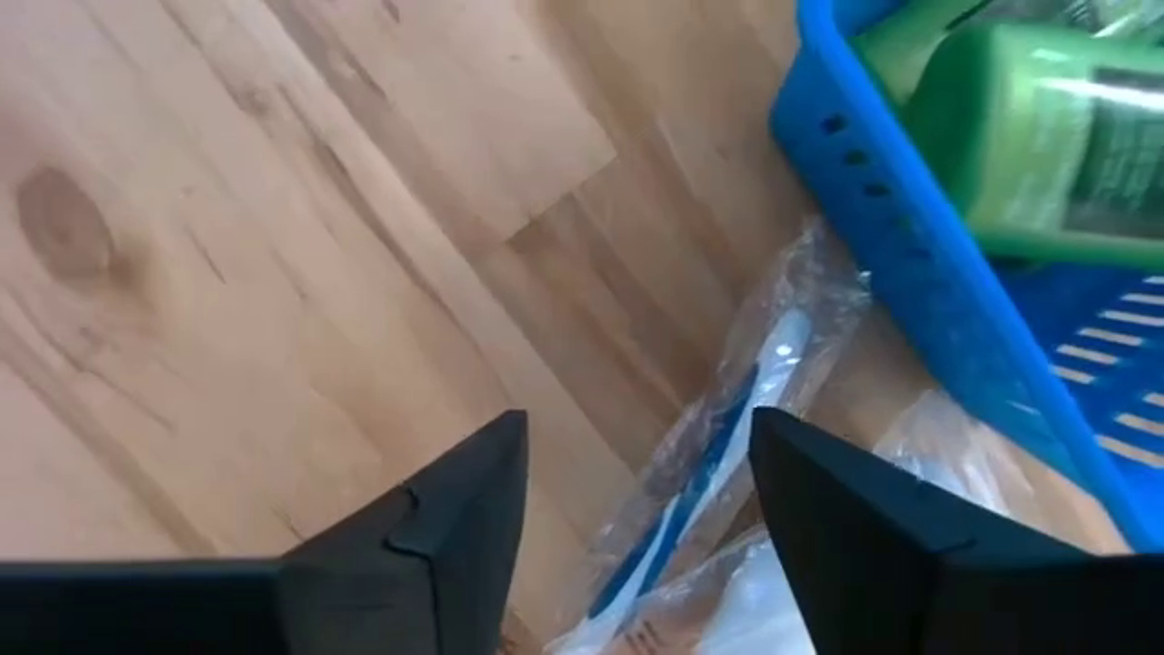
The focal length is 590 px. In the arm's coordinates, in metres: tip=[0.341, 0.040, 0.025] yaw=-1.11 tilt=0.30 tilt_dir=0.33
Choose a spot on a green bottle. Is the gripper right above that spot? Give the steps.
Green bottle: pixel (1055, 128)
Going straight down, the gripper lands at: (632, 397)
Offset right in the image ≈ 0.062 m
Offset up in the image ≈ 0.051 m
Image right, in the arm's axes = (cos(yaw), sin(yaw)) = (cos(-1.11), sin(-1.11)) = (0.445, -0.896)
Image up, in the arm's axes = (-sin(yaw), cos(yaw)) = (0.896, 0.445)
Move = offset right × image right + offset up × image up = 0.062 × (0.445, -0.896) + 0.051 × (0.896, 0.445) = (0.073, -0.033) m
Goal = tip + move = (0.341, 0.040) + (0.073, -0.033) = (0.414, 0.007) m
Length of the move = √(0.073² + (-0.033)²) = 0.080 m
Lined up (within 0.02 m)? 0.080 ≥ 0.02, so no
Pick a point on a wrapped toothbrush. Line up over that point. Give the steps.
Wrapped toothbrush: pixel (701, 481)
Going straight down, the gripper lands at: (632, 397)
Offset right in the image ≈ 0.017 m
Offset up in the image ≈ -0.021 m
Image right, in the arm's axes = (cos(yaw), sin(yaw)) = (cos(-1.11), sin(-1.11)) = (0.445, -0.896)
Image up, in the arm's axes = (-sin(yaw), cos(yaw)) = (0.896, 0.445)
Move = offset right × image right + offset up × image up = 0.017 × (0.445, -0.896) + (-0.021) × (0.896, 0.445) = (-0.011, -0.025) m
Goal = tip + move = (0.341, 0.040) + (-0.011, -0.025) = (0.330, 0.015) m
Length of the move = √((-0.011)² + (-0.025)²) = 0.027 m
Lined up already (within 0.02 m)? 0.027 ≥ 0.02, so no
